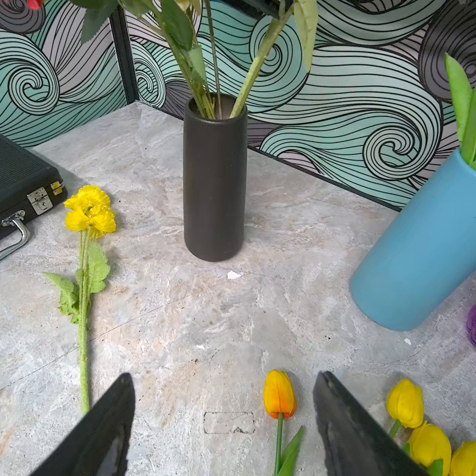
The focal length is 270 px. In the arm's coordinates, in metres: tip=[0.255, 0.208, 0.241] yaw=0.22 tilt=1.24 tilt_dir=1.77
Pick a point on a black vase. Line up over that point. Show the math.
Black vase: pixel (214, 139)
Going straight down, the gripper lands at: (204, 471)
Gap right in the picture ≈ -0.007 m, ignoring height (the point only appears right of the landing spot because of the viewpoint)
Gap up in the picture ≈ 0.249 m
Picture right, in the arm's axes = (cos(yaw), sin(yaw)) = (cos(0.22), sin(0.22)) = (0.976, 0.218)
Picture up, in the arm's axes = (-sin(yaw), cos(yaw)) = (-0.218, 0.976)
Move = gap right × picture right + gap up × picture up = -0.007 × (0.976, 0.218) + 0.249 × (-0.218, 0.976) = (-0.061, 0.241) m
Goal = tip + move = (0.255, 0.208) + (-0.061, 0.241) = (0.194, 0.449) m
Distance to move = √((-0.061)² + 0.241²) = 0.249 m
Lined up to begin with (within 0.02 m)? 0.249 ≥ 0.02, so no
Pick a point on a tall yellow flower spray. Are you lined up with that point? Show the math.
Tall yellow flower spray: pixel (89, 219)
Going straight down, the gripper lands at: (204, 471)
Gap right in the picture ≈ -0.200 m
Gap up in the picture ≈ 0.284 m
Picture right, in the arm's axes = (cos(yaw), sin(yaw)) = (cos(0.22), sin(0.22)) = (0.976, 0.218)
Picture up, in the arm's axes = (-sin(yaw), cos(yaw)) = (-0.218, 0.976)
Move = gap right × picture right + gap up × picture up = -0.200 × (0.976, 0.218) + 0.284 × (-0.218, 0.976) = (-0.257, 0.234) m
Goal = tip + move = (0.255, 0.208) + (-0.257, 0.234) = (-0.002, 0.442) m
Distance to move = √((-0.257)² + 0.234²) = 0.348 m
Lined up (within 0.02 m)? 0.348 ≥ 0.02, so no
